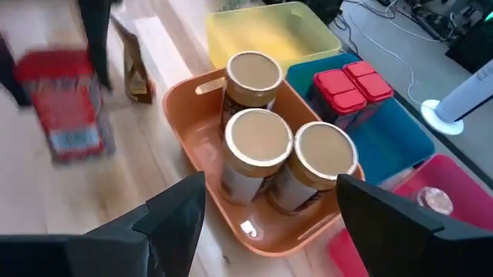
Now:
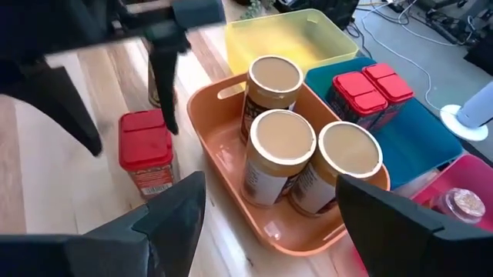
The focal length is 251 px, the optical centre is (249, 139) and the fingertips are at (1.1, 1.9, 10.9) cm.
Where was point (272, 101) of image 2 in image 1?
[250, 99]
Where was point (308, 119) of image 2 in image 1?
[285, 119]
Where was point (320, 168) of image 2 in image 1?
[296, 169]
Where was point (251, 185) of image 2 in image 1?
[228, 184]
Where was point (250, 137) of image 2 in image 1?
[225, 138]
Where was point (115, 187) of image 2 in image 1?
[88, 188]
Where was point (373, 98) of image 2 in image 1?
[353, 97]
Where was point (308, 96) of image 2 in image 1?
[288, 94]
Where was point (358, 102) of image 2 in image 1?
[337, 101]
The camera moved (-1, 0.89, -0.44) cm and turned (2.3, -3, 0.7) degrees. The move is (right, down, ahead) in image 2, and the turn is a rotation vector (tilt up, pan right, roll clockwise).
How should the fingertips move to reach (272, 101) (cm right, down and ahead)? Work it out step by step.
In image 1: (250, 99)
Lens distortion: small
Without the rotation = (250, 99) rotated by (-2.3, 3, -0.7) degrees = (263, 109)
Disparity in x = 263 − 272 = -9 px, too small to triangulate
Depth by eye ≈ 25.9 cm
Right of the camera = (x − centre x) × depth / focal length = (272 − 249) × 25.9 / 251 = 2.4 cm
Down from the camera = (y − centre y) × depth / focal length = (101 − 139) × 25.9 / 251 = -3.9 cm
From the fingertips = (right, down, depth) − fingertips = (2.4, -3.9, 25.9) − (1.1, 1.9, 10.9) = (1.3, -5.8, 15.0) cm
Between the fingers? no
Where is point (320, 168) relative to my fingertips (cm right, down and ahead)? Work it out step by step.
In image 1: (296, 169)
Lens distortion: small
Without the rotation = (296, 169) rotated by (-2.3, 3, -0.7) degrees = (310, 179)
Disparity in y = 179 − 168 = 11 px
Pixels from centre = 179 − 139 = 40 px
Depth = (focal length × move down − pixels from centre × move ahead) / disparity = (251 × 0.89 − 40 × (-0.44)) / 11 = (223.39 − (-17.6)) / 11 = 240.99 / 11 = 21.9 cm
Right of the camera = (x − centre x) × depth / focal length = (320 − 249) × 21.9 / 251 = 6.2 cm
Down from the camera = (y − centre y) × depth / focal length = (168 − 139) × 21.9 / 251 = 2.5 cm
From the fingertips = (right, down, depth) − fingertips = (6.2, 2.5, 21.9) − (1.1, 1.9, 10.9) = (5.1, 0.6, 11.0) cm
Between the fingers? no
